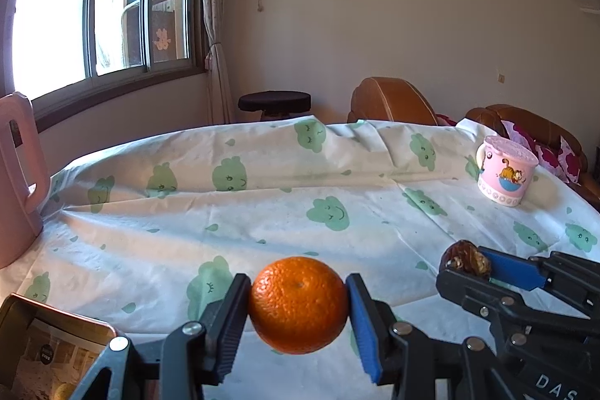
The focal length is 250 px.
Query: For my lab report, what is the width of the orange tangerine?
1) 4 centimeters
2) 7 centimeters
Result: 1) 4 centimeters
Query: Tell me the distance from the viewpoint to the black stool.
1) 180 centimeters
2) 302 centimeters
Result: 1) 180 centimeters
Query: Which lies at a shorter distance from the camera: the brown fruit or the cloud-print tablecloth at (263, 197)?
1) the cloud-print tablecloth
2) the brown fruit
Result: 2) the brown fruit
Query: How far is the orange tangerine from where the picture was taken?
1) 16 centimeters
2) 10 centimeters
3) 4 centimeters
4) 6 centimeters
Result: 2) 10 centimeters
